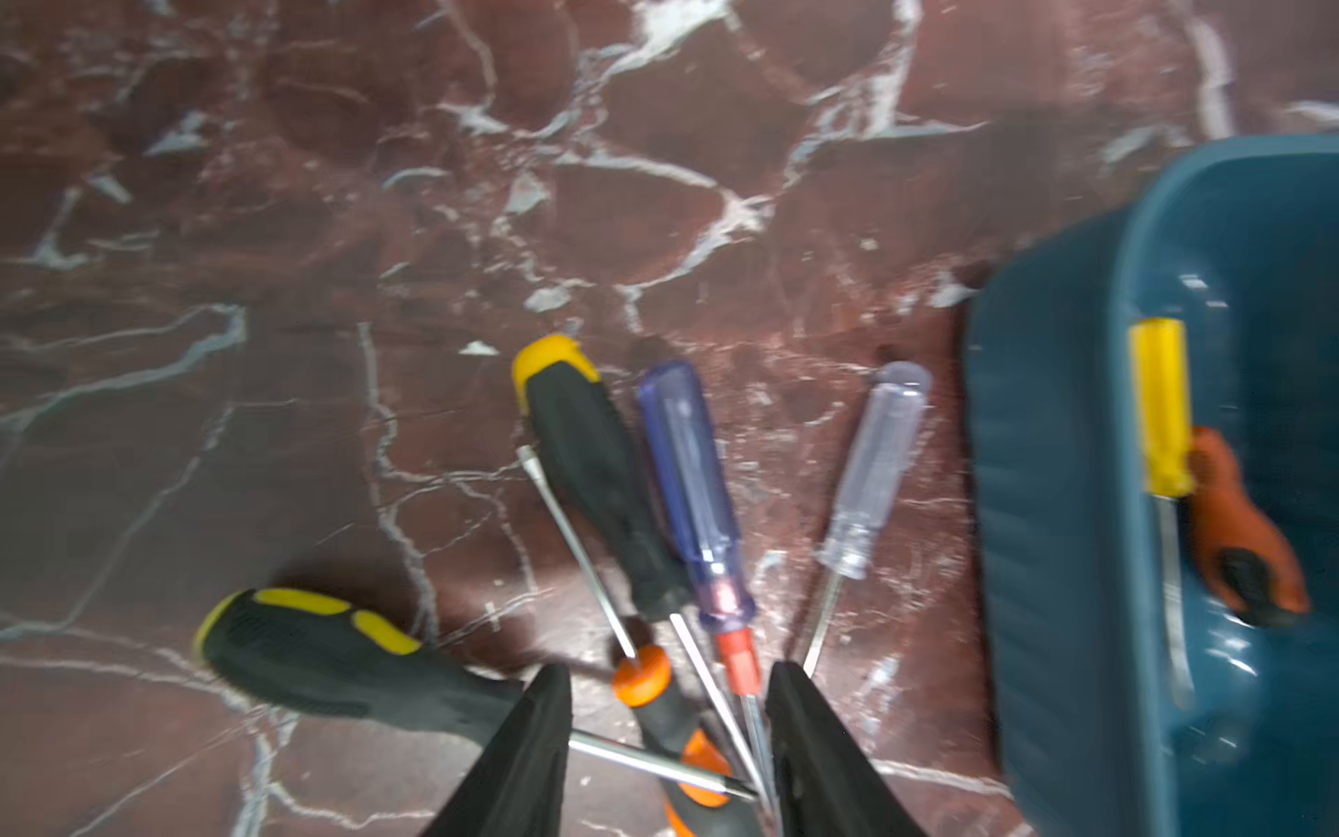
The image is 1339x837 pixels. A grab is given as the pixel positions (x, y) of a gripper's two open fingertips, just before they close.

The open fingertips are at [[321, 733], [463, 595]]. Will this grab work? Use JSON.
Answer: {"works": true}

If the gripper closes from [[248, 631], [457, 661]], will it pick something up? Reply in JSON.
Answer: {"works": false, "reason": "too_narrow"}

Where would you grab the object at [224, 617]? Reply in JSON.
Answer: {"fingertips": [[350, 729], [413, 571]]}

